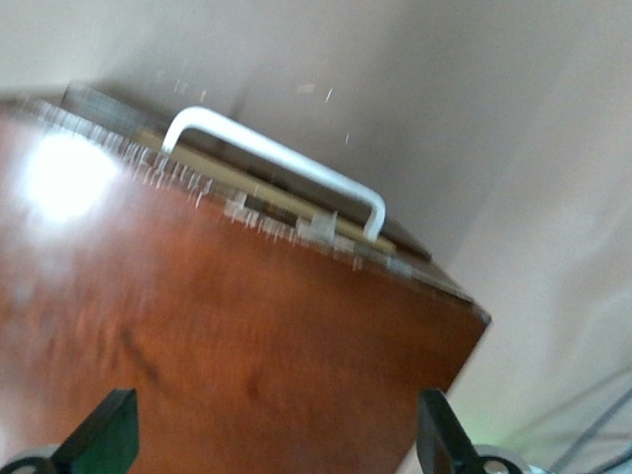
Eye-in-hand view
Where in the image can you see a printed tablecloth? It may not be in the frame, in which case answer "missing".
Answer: missing
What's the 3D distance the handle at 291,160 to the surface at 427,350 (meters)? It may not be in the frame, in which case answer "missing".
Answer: 0.164m
